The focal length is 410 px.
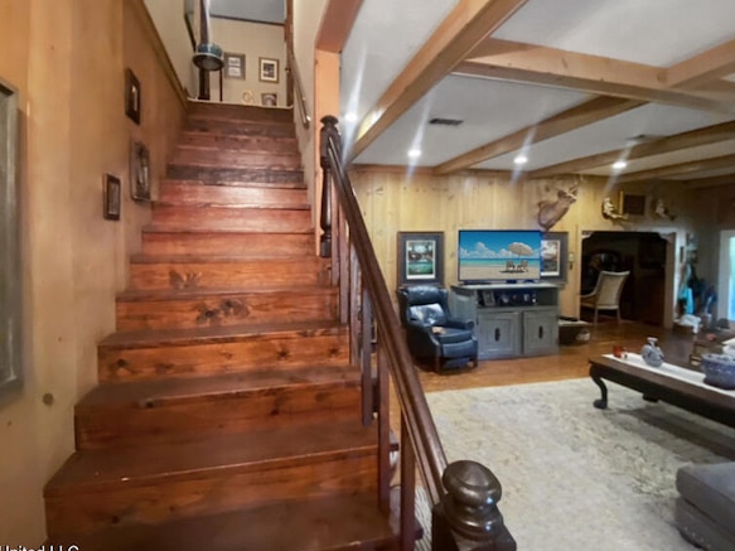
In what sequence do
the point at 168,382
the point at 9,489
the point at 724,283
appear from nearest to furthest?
1. the point at 9,489
2. the point at 168,382
3. the point at 724,283

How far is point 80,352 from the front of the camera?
1421 millimetres

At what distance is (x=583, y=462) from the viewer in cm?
263

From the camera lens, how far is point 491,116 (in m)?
3.58

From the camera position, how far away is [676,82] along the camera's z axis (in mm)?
2578

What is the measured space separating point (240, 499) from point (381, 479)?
1.50ft

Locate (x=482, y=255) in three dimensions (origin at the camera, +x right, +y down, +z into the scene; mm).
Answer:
(1689, -295, 6076)

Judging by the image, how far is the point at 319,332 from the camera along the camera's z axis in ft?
5.88

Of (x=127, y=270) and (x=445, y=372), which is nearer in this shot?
(x=127, y=270)

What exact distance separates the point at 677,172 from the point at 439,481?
6831 millimetres

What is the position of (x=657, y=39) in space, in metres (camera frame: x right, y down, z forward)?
(1.57, -1.28, 2.27)

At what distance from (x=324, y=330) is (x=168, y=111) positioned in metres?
2.15

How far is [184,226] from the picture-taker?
2472mm

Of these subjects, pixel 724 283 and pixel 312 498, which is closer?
pixel 312 498

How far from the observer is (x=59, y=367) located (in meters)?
1.29

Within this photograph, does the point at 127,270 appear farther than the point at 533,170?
No

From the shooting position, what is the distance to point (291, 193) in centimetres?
286

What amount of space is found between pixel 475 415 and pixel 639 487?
1.23 m

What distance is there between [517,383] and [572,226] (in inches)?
131

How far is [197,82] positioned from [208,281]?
3660mm

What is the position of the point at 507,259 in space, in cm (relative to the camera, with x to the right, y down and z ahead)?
(209, -24, 616)

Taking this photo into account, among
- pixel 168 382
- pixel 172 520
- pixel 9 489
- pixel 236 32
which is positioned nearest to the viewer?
pixel 9 489

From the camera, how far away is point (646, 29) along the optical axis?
2.16 metres
